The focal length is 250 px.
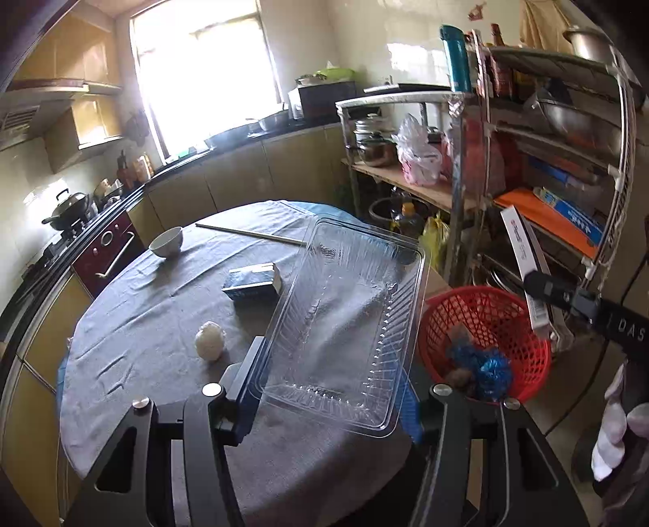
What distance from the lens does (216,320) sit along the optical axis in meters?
0.386

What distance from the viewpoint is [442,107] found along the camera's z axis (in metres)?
0.897

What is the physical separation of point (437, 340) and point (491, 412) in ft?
1.205

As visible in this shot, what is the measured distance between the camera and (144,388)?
0.291m

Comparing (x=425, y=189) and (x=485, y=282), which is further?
(x=425, y=189)

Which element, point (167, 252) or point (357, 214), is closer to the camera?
point (167, 252)

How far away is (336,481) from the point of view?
191mm

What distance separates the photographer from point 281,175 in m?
1.530

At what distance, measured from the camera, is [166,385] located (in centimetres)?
29.5

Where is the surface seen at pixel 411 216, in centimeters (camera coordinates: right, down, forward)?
(32.3, -23.0, 86.2)

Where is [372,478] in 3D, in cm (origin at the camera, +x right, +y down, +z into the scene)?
(5.3, 21.6, 20.2)

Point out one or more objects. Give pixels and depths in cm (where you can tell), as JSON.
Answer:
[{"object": "blue crumpled wrapper", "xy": [483, 365], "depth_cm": 32.4}, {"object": "clear tray", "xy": [345, 324]}, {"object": "small blue carton", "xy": [254, 282], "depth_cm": 38.2}, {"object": "round tabletop", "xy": [142, 308], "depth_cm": 45.5}, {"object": "white bowl", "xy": [166, 241], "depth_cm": 62.2}, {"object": "white crumpled ball", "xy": [210, 339], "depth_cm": 31.2}]

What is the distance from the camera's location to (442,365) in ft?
1.140

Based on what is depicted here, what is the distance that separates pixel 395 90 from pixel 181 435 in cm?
100.5

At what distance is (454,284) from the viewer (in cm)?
71.1

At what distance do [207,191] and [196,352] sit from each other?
1436mm

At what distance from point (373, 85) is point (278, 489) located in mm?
1969

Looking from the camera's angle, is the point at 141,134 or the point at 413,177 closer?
the point at 413,177
